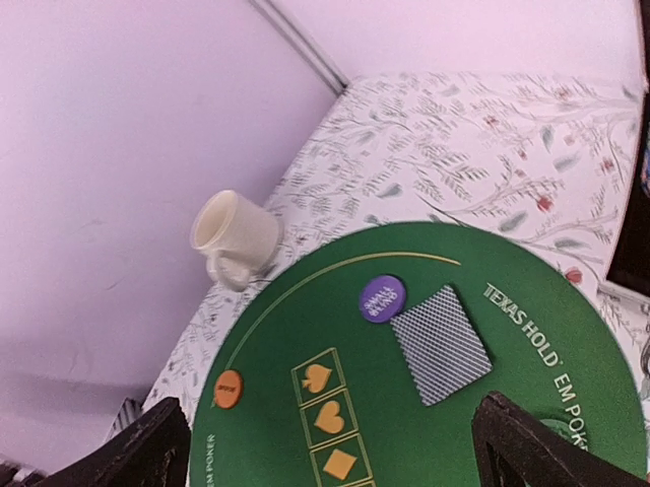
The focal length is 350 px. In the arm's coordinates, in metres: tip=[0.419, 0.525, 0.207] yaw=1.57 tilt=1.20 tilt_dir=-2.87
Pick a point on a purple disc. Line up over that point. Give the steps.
Purple disc: at (382, 299)
Where the gripper would land: (478, 436)
Gap right in the picture: about -0.063 m
Gap up in the picture: about 0.138 m
Picture right, in the arm's axes = (cos(yaw), sin(yaw)) = (cos(1.57), sin(1.57)) = (0.001, 1.000)
Picture up, in the arm's axes = (-sin(yaw), cos(yaw)) = (-1.000, 0.001)
Move = gap right * picture right + gap up * picture up = -0.063 * (0.001, 1.000) + 0.138 * (-1.000, 0.001) = (-0.138, -0.063) m
New position = tip + move = (0.419, 0.525) + (-0.138, -0.063) = (0.281, 0.462) m
Distance to move = sqrt((-0.138)^2 + (-0.063)^2) = 0.152 m
Already lined up (within 0.02 m)? 0.152 >= 0.02, so no
